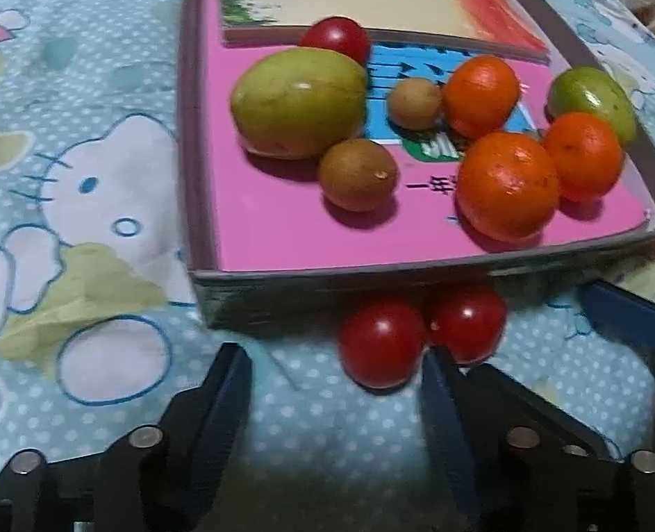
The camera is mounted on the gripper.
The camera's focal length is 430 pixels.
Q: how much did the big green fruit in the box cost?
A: Can't tell the price from a photo.
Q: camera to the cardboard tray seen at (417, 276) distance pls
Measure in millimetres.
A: 121 millimeters
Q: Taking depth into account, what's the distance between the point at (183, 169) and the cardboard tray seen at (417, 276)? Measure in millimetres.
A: 73 millimeters
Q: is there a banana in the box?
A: No, there's no banana in it.
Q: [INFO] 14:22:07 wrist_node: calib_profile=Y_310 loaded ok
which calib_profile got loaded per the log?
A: Y_310
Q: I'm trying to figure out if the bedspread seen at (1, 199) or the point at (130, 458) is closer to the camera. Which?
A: The point at (130, 458)
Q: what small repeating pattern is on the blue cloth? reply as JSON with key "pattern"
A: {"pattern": "white polka dots"}
